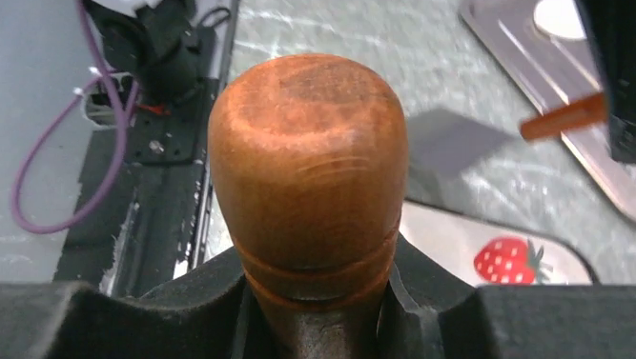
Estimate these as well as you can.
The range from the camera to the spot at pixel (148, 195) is 417 millimeters.
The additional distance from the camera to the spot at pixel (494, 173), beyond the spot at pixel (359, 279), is 326 millimeters.
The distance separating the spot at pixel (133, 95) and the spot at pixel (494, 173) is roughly 387 millimeters.
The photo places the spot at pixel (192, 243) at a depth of 391 millimeters.
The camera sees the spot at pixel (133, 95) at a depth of 456 millimeters.
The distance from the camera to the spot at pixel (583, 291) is 32 millimeters.
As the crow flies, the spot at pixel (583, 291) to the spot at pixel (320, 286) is 40 millimeters.
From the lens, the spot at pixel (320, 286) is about 65 millimeters away.
